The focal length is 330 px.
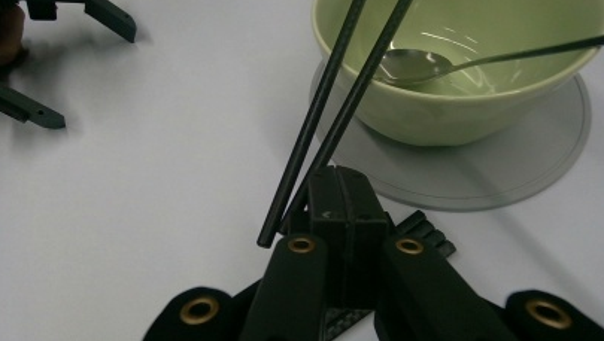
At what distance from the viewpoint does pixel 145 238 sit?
0.602 feet

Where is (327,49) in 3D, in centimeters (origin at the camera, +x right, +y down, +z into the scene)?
(1.0, -4.7, 12.5)

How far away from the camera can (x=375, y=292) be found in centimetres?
7.6

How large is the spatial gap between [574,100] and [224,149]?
20.9 centimetres

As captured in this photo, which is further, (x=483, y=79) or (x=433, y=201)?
(x=483, y=79)

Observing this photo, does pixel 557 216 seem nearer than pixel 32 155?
Yes

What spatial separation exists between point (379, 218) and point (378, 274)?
0.013 meters

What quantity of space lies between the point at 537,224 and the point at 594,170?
0.045 meters

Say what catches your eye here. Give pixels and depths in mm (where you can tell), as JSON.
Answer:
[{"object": "grey plate", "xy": [510, 174], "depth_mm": 167}, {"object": "green bowl", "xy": [466, 72]}]

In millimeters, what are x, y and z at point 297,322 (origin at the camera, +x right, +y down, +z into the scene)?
(-1, 24, 50)

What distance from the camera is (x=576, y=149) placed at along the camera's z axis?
6.71 inches

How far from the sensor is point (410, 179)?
0.173 m

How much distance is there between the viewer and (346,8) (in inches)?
6.98

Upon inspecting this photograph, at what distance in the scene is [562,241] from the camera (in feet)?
0.497

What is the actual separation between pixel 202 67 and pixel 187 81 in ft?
0.053

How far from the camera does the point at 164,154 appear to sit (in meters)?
0.212

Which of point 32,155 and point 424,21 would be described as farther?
point 32,155

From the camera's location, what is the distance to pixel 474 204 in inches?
6.40
